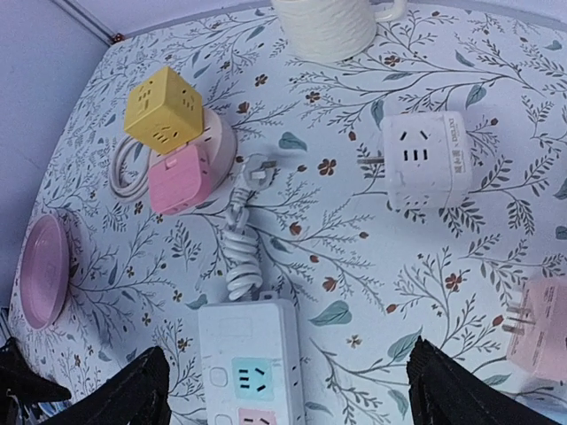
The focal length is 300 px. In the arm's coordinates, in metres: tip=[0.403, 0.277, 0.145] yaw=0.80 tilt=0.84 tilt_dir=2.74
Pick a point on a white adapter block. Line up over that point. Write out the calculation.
White adapter block: at (249, 338)
Spot straight below the gripper: (357, 330)
Gap right in the picture ≈ -0.076 m
Gap up in the picture ≈ -0.002 m
Picture right, in the arm's axes = (cos(yaw), sin(yaw)) = (cos(0.80), sin(0.80)) = (0.697, 0.717)
Picture up, in the arm's axes = (-sin(yaw), cos(yaw)) = (-0.717, 0.697)
Move = gap right × picture right + gap up × picture up = -0.076 × (0.697, 0.717) + (-0.002) × (-0.717, 0.697) = (-0.052, -0.056) m
Target = tip + move = (0.403, 0.277) + (-0.052, -0.056) = (0.351, 0.221) m
Distance to move = √((-0.052)² + (-0.056)²) = 0.076 m
Lined up before the move (within 0.02 m)? 0.076 ≥ 0.02, so no
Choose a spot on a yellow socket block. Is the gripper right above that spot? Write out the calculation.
Yellow socket block: at (164, 110)
Spot straight below the gripper: (357, 330)
Gap right in the picture ≈ -0.134 m
Gap up in the picture ≈ 0.186 m
Picture right, in the arm's axes = (cos(yaw), sin(yaw)) = (cos(0.80), sin(0.80)) = (0.697, 0.717)
Picture up, in the arm's axes = (-sin(yaw), cos(yaw)) = (-0.717, 0.697)
Move = gap right × picture right + gap up × picture up = -0.134 × (0.697, 0.717) + 0.186 × (-0.717, 0.697) = (-0.227, 0.034) m
Target = tip + move = (0.403, 0.277) + (-0.227, 0.034) = (0.176, 0.311) m
Distance to move = √((-0.227)² + 0.034²) = 0.230 m
Lined up (within 0.02 m)? 0.230 ≥ 0.02, so no
